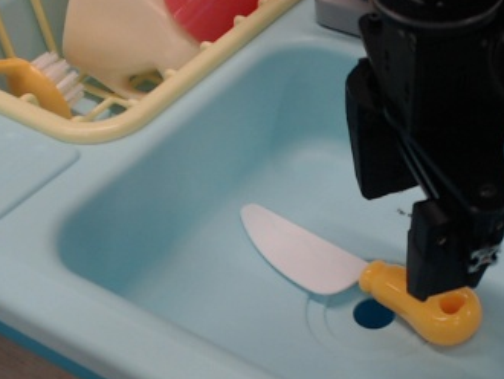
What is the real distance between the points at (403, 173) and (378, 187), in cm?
1.1
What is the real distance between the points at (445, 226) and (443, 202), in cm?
0.8
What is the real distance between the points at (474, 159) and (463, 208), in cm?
1.5
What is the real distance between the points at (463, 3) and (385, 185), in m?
0.116
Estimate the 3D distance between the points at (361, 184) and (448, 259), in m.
0.071
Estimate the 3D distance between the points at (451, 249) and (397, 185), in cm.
7.6
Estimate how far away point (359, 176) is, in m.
0.356
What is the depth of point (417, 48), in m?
0.267
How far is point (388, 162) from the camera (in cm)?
35.5
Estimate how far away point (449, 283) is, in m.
0.326
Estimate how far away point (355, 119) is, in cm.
33.7
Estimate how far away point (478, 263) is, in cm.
29.0
